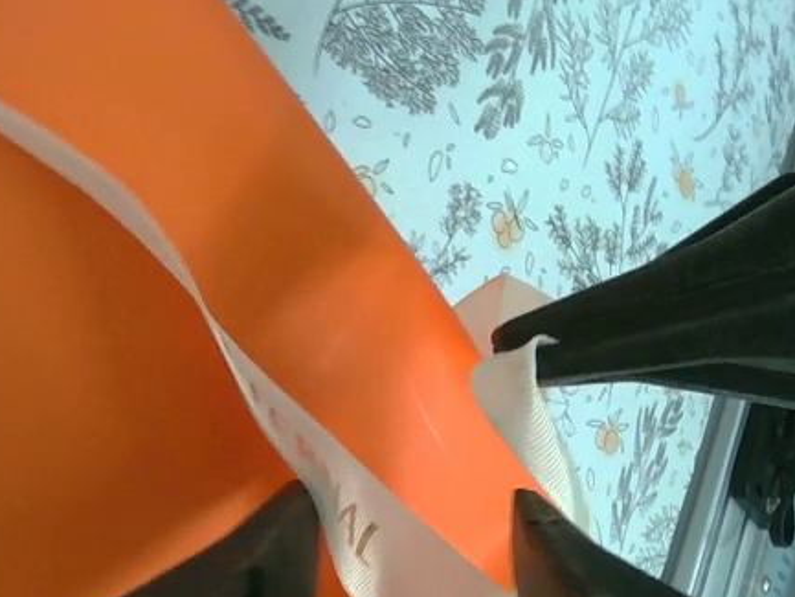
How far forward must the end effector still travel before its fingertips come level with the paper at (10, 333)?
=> 6 mm
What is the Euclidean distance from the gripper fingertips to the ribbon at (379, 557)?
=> 23 mm
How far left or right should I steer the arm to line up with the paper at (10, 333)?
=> Left by 70 mm
